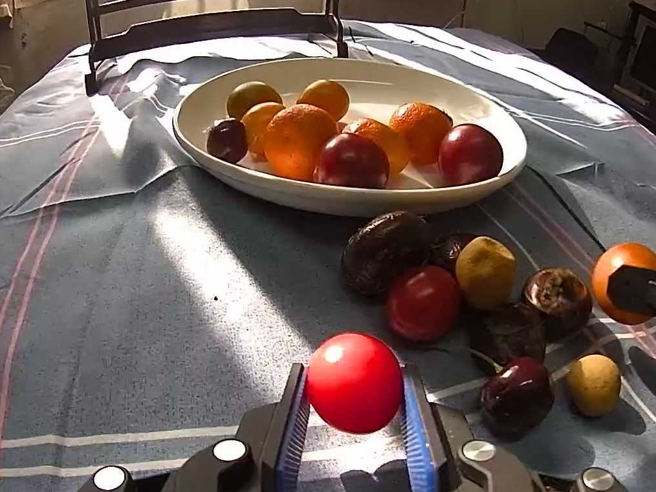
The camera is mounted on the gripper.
Toward which side of the frame must the white oval plate @ [349, 202] be moved to get to the yellowish citrus? Say left or right. -> right
Horizontally in the photo, is the path from the white oval plate @ [349, 202] to the stand @ [213, 25] to the right or to the left? -> left
Which way, right or left, should the dark plum @ [516, 395] be shifted to be centred horizontally in the image? -> left
Is the bright red round fruit @ [354, 384] less than 48 millimetres wide? Reply YES or NO. -> YES
Which horizontal direction does the bright red round fruit @ [354, 384] take toward the stand @ [213, 25] in this image, right or left? -> left
Which way across the photo must the yellowish citrus be dragged so that it reaches the small yellow fruit @ [591, 384]? Answer right or left. -> right
Down or up in the picture: which way must the white oval plate @ [349, 202] go to end up at the small yellow fruit @ [591, 384]? -> down
Vertically in the image, from the dark plum @ [516, 395] to the stand @ [213, 25]: up or down? -> up
